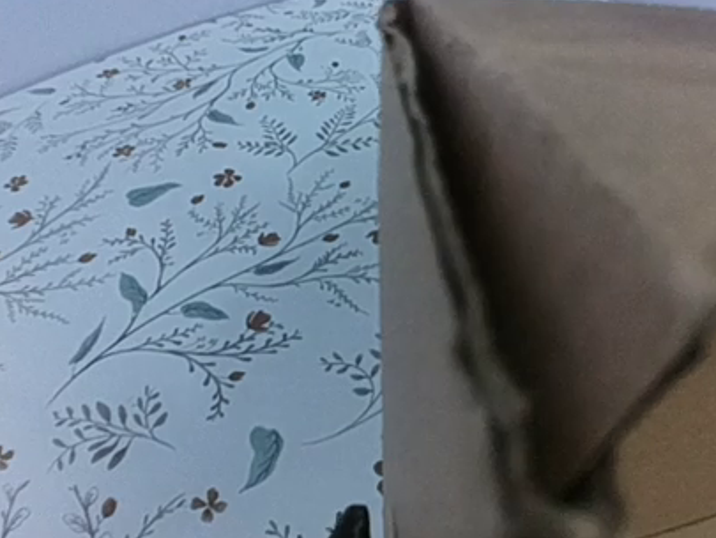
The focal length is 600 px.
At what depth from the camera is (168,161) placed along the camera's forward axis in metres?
0.353

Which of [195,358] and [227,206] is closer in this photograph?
[195,358]

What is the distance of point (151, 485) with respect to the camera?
20.8cm

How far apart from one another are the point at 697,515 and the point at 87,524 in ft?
0.725

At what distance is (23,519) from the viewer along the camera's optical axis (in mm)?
194

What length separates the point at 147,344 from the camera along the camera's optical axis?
0.256 metres

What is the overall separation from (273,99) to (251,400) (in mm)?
238

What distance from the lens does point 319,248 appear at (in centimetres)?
29.8

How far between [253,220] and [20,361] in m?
0.139

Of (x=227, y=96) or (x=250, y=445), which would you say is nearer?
(x=250, y=445)

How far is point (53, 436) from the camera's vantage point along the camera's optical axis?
0.725 feet

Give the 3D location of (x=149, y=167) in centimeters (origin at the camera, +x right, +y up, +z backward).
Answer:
(-12.8, 6.0, -34.9)

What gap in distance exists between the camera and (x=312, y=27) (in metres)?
0.500

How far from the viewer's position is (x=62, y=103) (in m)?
0.413

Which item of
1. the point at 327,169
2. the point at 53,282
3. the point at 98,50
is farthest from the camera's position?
the point at 98,50

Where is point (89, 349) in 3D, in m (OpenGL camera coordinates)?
(-0.121, -0.037, -0.253)

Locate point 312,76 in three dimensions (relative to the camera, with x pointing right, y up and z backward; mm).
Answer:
(-36, 140, -428)

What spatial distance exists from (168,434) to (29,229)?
0.543ft

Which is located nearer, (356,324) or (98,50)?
(356,324)

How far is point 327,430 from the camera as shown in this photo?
0.226 metres

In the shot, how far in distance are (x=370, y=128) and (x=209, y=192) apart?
0.113 meters

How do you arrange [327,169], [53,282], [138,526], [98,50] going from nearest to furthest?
[138,526]
[53,282]
[327,169]
[98,50]

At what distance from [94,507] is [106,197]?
188mm
